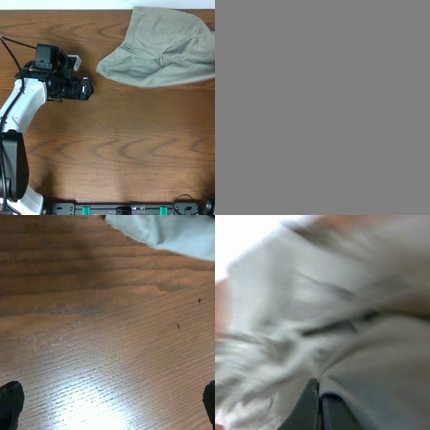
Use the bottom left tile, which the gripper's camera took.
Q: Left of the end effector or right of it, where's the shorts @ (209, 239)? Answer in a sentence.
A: From the hand's current position, the shorts @ (209, 239) are to the right.
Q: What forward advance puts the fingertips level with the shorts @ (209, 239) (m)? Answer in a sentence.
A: Moving straight along its axis, the tool tip reaches the level of the shorts @ (209, 239) after 0.149 metres.
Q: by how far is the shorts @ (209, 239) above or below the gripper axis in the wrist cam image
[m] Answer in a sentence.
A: In the end effector's frame, the shorts @ (209, 239)'s up/down displacement from the approach line is 0.062 metres up.
